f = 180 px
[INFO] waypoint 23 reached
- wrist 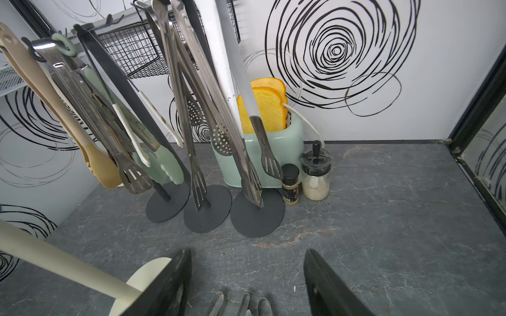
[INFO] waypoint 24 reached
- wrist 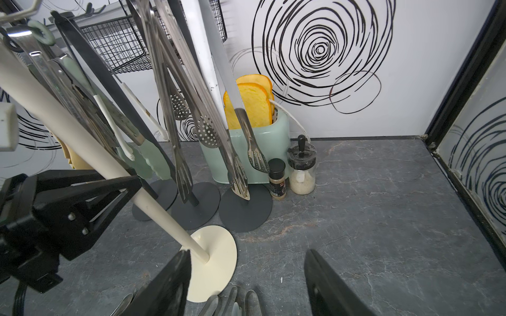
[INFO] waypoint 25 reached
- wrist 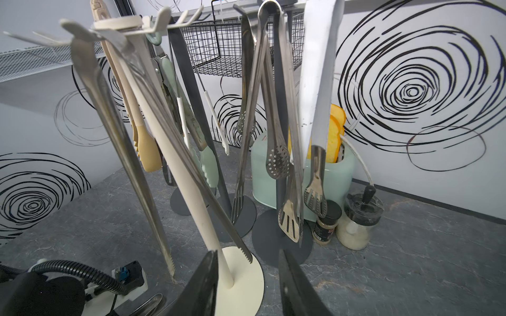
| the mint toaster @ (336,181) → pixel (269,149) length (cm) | 20.0 |
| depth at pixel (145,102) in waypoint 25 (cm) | 11.0 |
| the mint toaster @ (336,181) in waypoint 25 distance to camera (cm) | 34.3 |
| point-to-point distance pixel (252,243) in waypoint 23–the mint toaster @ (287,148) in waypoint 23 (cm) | 21.4 |
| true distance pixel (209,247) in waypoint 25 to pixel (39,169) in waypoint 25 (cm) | 69.3 |
